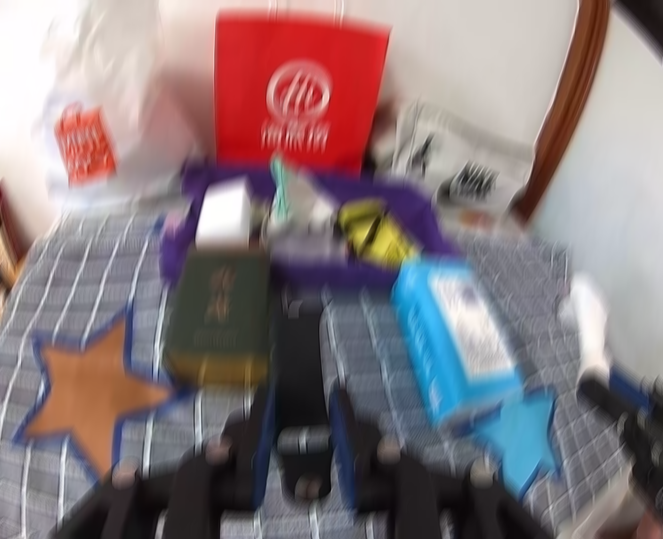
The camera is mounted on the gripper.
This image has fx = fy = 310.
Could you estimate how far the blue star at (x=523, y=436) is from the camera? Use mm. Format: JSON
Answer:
{"result_mm": 247}
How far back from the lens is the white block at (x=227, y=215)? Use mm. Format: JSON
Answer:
{"result_mm": 300}
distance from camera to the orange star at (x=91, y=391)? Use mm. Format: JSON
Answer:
{"result_mm": 197}
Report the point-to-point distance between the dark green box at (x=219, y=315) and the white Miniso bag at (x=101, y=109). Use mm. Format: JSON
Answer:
{"result_mm": 281}
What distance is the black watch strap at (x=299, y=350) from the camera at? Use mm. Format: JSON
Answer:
{"result_mm": 130}
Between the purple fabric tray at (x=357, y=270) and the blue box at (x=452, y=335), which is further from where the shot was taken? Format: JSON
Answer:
{"result": "purple fabric tray"}
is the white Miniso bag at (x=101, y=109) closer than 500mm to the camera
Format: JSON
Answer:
{"result": true}
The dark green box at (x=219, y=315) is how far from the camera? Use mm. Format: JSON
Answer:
{"result_mm": 216}
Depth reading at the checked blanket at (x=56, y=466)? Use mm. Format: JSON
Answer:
{"result_mm": 138}
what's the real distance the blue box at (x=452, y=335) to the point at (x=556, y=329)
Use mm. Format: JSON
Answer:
{"result_mm": 269}
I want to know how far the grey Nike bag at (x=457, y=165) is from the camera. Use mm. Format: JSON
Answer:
{"result_mm": 471}
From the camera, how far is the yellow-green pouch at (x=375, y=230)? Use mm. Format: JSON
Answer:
{"result_mm": 376}
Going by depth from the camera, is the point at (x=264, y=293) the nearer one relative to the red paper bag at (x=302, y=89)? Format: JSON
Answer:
{"result": true}
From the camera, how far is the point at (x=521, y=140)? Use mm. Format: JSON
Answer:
{"result_mm": 604}
